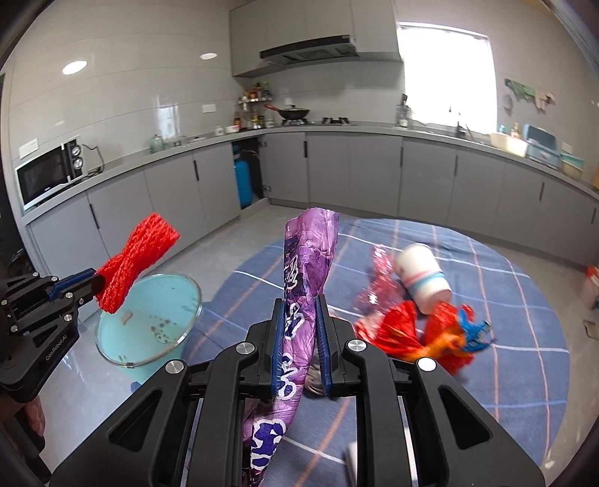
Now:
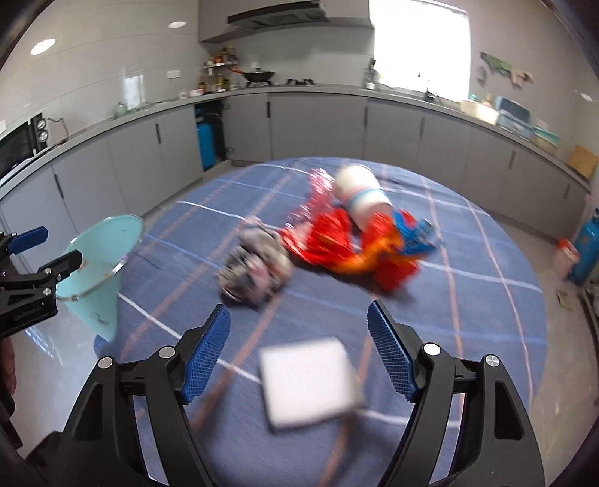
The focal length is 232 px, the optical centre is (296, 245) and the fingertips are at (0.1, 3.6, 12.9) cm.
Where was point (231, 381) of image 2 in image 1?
[317, 463]
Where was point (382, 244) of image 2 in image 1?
[446, 340]
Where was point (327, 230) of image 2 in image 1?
[397, 323]
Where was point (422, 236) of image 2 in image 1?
[481, 337]
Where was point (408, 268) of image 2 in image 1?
[466, 358]
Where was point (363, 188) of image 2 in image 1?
[426, 274]
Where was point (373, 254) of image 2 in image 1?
[437, 348]
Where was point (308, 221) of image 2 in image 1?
[376, 309]
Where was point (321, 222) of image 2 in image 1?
[392, 315]
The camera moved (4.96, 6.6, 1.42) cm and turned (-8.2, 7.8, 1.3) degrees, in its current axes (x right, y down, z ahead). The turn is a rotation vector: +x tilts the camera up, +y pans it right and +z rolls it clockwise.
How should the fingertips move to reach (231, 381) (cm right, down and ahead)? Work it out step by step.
Same point in image 1: (317, 463)
Lens distortion: too large to triangulate
Depth by eye ~ 14.1 cm
Right of the camera ~ -4.6 cm
Down from the camera ~ 9.7 cm
Offset = (right, down, depth) - fingertips = (-4.6, 9.7, 14.1) - (0.1, 3.6, 12.9) = (-4.7, 6.1, 1.2) cm
Would the fingertips close on that exact spot? no
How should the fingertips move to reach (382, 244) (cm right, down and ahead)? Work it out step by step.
Same point in image 1: (446, 340)
Lens distortion: too large to triangulate
Depth by eye ~ 20.1 cm
Right of the camera ~ 7.8 cm
Down from the camera ~ -0.1 cm
Offset = (right, down, depth) - fingertips = (7.8, -0.1, 20.1) - (0.1, 3.6, 12.9) = (7.7, -3.7, 7.2) cm
Would the fingertips close on that exact spot? no
